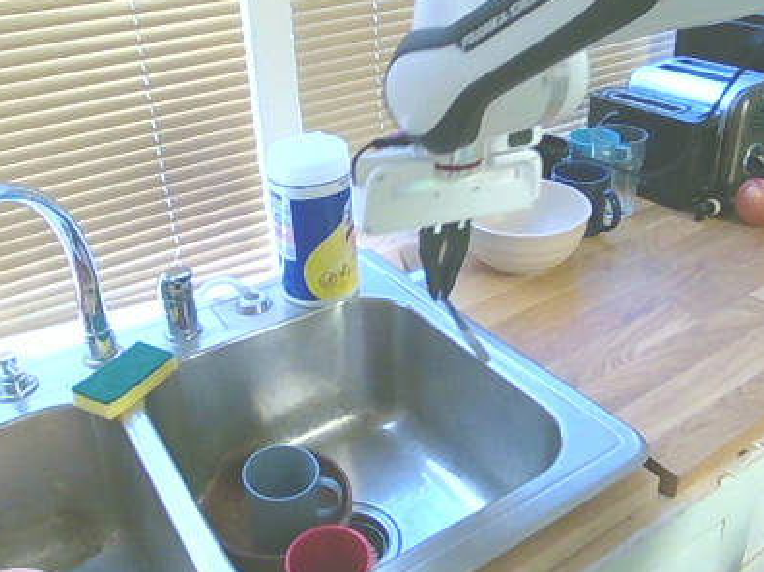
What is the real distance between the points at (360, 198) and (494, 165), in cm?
13.8
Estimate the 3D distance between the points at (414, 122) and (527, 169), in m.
0.237
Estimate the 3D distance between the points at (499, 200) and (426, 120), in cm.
24.1
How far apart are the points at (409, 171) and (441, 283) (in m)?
0.149
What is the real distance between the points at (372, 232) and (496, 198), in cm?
13.7
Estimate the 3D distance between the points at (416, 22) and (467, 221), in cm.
22.2
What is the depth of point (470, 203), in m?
0.774
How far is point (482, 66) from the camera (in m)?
0.530
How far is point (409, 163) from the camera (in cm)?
73.4
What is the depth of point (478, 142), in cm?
59.0
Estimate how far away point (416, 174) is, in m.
0.737
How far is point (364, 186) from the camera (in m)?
0.726
